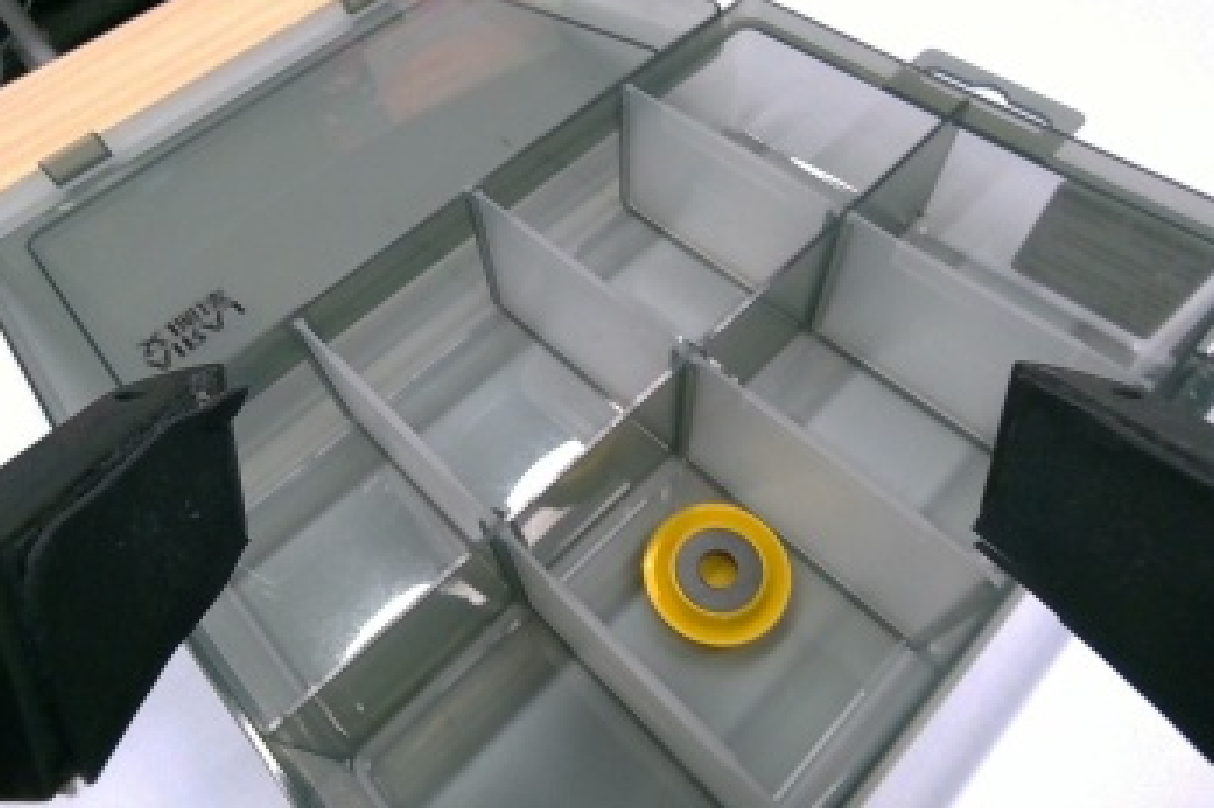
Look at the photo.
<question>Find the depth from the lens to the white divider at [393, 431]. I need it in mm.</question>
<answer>147</answer>
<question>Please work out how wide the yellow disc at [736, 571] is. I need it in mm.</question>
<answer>29</answer>
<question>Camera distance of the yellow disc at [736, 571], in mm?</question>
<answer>156</answer>
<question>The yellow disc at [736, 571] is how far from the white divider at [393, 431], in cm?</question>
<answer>7.5</answer>
